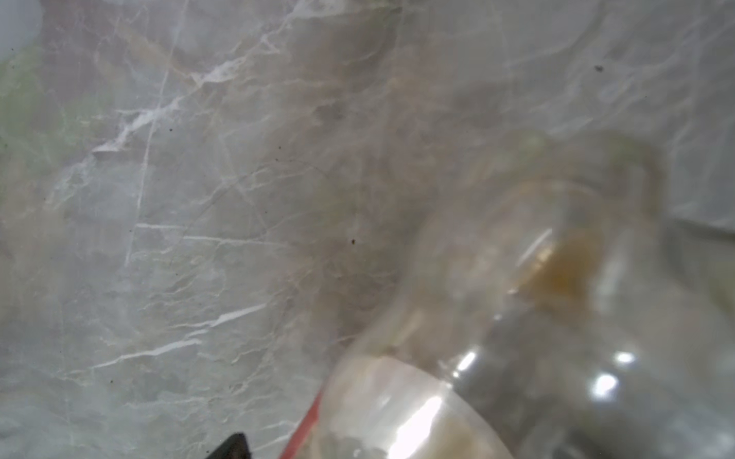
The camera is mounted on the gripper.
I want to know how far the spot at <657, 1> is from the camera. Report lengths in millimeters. 89 mm.
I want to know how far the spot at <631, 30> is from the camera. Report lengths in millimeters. 91 mm.
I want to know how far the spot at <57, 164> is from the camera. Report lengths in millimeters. 219 mm.
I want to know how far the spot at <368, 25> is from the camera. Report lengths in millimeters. 130 mm.
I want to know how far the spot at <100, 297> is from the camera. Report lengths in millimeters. 194 mm.
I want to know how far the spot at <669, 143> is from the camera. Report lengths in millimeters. 85 mm.
